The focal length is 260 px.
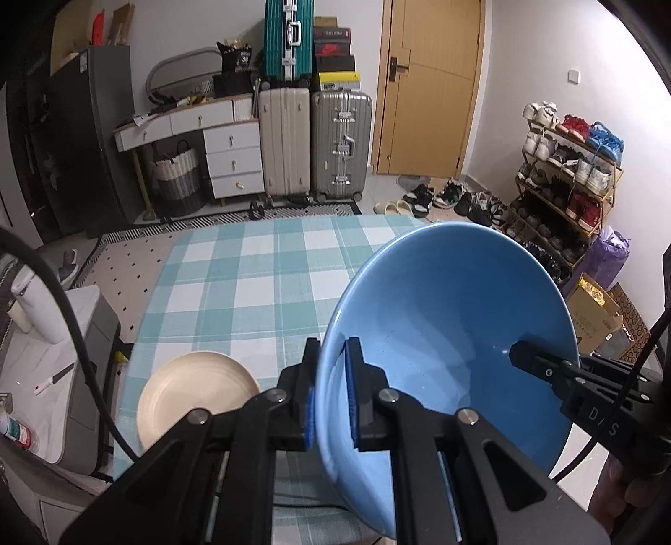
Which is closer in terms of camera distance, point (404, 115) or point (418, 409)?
point (418, 409)

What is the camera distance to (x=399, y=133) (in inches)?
73.91

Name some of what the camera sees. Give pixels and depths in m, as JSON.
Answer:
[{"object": "bench", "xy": [260, 268], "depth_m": 0.536}, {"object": "big bowl", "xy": [453, 334], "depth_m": 0.173}]

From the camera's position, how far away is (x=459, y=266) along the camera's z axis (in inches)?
6.09

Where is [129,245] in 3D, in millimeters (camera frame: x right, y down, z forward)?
(-1362, -220, 1319)

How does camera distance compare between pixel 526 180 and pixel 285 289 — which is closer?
pixel 285 289

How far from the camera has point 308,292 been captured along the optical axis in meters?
0.491

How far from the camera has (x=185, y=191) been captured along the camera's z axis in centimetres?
145.7

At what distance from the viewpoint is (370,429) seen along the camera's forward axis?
0.219 feet

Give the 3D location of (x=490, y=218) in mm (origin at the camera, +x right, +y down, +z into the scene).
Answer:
(1174, -446, 1633)

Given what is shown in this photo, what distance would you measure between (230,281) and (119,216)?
65.96 inches

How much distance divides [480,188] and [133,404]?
8.616 feet

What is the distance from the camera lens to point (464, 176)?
7.224 feet

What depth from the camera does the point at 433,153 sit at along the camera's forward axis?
6.686 ft

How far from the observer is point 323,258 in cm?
56.7

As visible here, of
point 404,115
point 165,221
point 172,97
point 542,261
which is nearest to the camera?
point 542,261

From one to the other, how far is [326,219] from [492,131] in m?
2.078

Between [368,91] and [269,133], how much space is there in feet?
3.040
